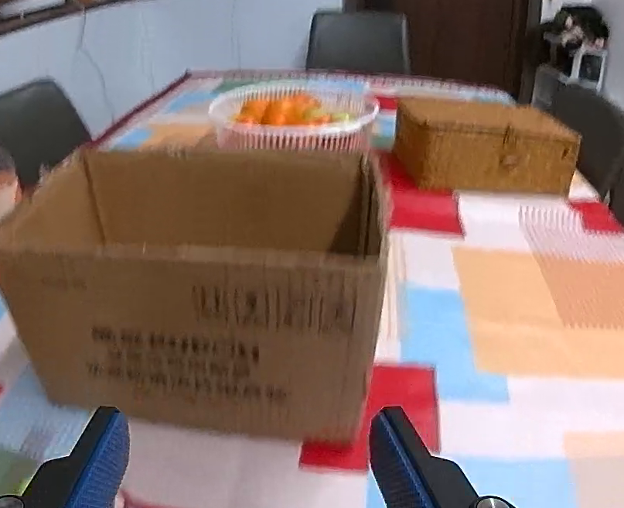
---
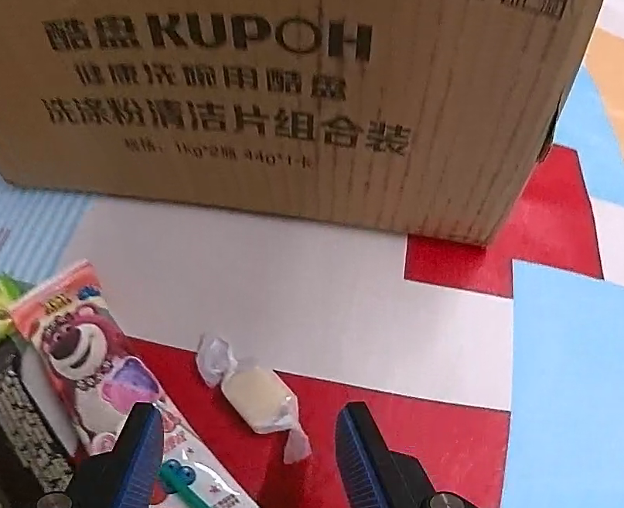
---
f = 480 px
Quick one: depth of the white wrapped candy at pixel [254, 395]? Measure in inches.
~6.0 inches
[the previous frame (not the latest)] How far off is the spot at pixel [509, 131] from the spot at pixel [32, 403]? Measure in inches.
~24.6 inches
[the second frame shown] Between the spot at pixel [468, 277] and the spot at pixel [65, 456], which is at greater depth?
the spot at pixel [468, 277]
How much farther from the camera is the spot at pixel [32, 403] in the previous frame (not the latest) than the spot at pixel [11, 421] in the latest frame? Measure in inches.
7.3 inches
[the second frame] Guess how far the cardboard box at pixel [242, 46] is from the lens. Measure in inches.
~5.1 inches
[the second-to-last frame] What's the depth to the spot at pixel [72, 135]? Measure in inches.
~39.4 inches
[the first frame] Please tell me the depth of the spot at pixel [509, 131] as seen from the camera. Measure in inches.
~23.2 inches
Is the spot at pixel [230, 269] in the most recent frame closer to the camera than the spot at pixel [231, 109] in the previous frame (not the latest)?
yes
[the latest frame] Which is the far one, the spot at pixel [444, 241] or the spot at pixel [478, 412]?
the spot at pixel [444, 241]
